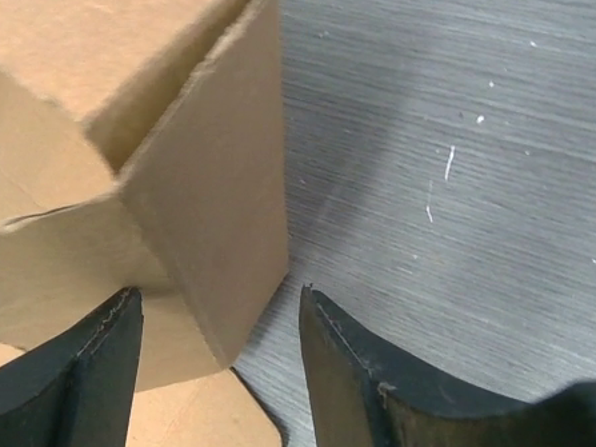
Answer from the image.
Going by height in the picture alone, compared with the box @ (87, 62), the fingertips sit lower.
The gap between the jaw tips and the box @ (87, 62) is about 72 millimeters.
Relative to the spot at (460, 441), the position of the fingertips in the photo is higher.
